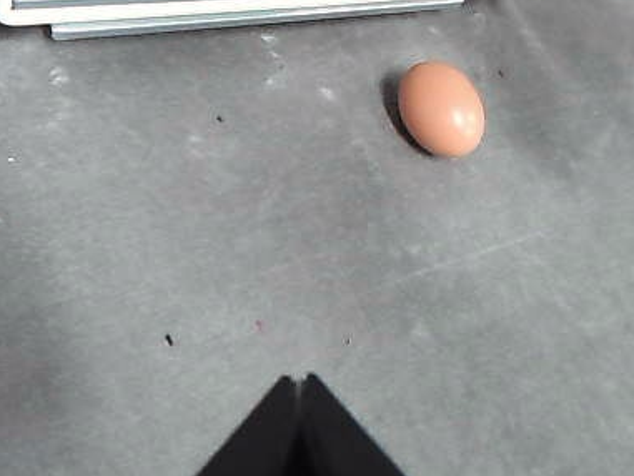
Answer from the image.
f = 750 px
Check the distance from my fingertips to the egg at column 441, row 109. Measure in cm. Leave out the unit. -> 32.4
